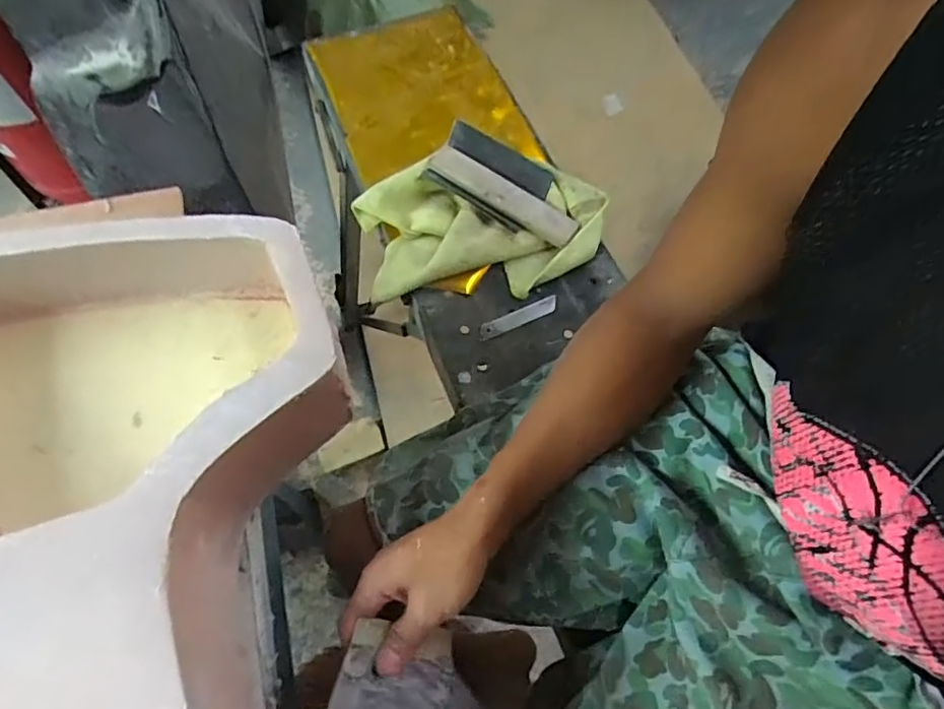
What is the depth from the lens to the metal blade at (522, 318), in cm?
66.0
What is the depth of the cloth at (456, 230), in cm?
69.4
